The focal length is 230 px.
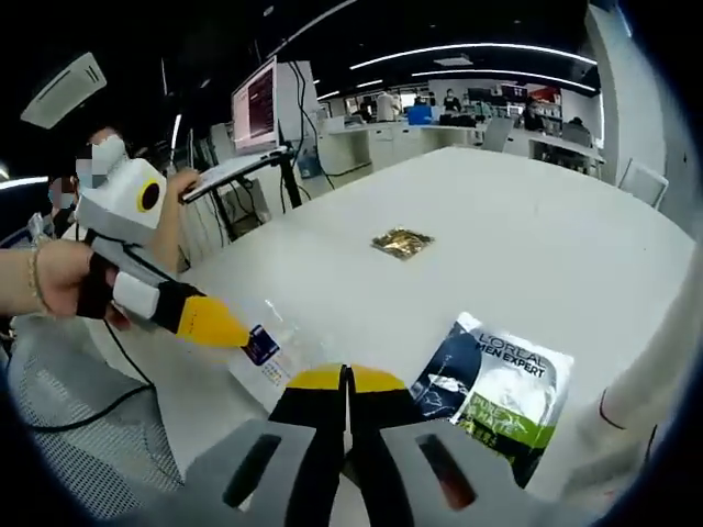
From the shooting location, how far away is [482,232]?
28.9 centimetres

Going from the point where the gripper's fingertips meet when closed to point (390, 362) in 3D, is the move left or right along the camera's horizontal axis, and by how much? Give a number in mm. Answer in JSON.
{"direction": "right", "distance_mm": 22}

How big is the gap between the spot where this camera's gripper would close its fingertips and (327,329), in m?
0.087

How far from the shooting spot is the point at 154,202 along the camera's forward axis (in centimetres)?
13.7

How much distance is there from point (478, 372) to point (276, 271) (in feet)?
0.877

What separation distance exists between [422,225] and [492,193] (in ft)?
0.696

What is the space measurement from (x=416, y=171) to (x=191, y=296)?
61.5 cm

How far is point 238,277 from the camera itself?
1.032ft

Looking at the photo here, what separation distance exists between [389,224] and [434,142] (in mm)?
2520

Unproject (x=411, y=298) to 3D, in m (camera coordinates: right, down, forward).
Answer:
(0.062, 0.033, 0.221)

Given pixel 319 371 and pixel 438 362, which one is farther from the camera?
pixel 438 362

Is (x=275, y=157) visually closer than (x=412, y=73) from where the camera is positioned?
Yes

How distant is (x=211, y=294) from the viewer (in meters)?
0.291

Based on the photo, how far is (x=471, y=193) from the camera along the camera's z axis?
410mm

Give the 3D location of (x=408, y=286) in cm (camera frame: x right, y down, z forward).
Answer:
(6.2, 2.3, 23.7)

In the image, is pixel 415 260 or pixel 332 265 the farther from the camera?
pixel 332 265

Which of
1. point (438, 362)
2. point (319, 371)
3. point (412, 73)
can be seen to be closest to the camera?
point (319, 371)

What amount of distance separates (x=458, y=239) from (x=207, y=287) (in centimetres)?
37.3

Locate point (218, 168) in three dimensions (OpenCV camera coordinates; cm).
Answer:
(-38.3, -28.1, 56.4)

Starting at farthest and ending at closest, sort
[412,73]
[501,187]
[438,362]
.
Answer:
[412,73]
[501,187]
[438,362]

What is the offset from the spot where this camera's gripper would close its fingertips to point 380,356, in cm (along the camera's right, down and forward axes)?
(1.5, 1.9, 4.8)

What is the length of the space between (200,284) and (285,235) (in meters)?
0.170

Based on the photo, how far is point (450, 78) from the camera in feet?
13.099

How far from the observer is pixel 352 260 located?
294 mm

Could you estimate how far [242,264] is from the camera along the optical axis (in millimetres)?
346

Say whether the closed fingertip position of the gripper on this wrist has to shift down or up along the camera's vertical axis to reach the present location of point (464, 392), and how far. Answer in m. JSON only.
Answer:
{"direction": "down", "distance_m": 0.033}

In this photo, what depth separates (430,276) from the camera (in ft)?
0.792
